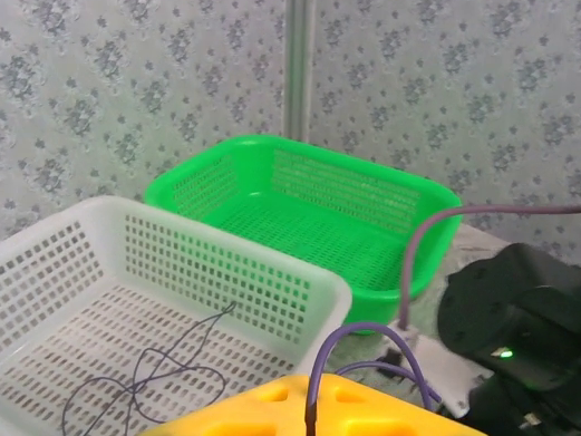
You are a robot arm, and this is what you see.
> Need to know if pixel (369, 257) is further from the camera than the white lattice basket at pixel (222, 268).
Yep
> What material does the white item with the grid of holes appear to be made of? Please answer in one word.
Plastic
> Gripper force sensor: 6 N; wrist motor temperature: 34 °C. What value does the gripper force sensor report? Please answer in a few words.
6 N
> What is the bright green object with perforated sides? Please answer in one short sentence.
It is a basket.
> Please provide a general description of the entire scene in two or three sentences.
Two perforated plastic baskets, one white and one green, stand in front of walls with a floral pattern. A thin dark cord lies loosely tangled inside the white basket, while the green basket appears empty. Yellow and black equipment with purple cables is visible in the foreground.
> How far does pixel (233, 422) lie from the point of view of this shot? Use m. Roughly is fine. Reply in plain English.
Somewhere near 0.07 m.
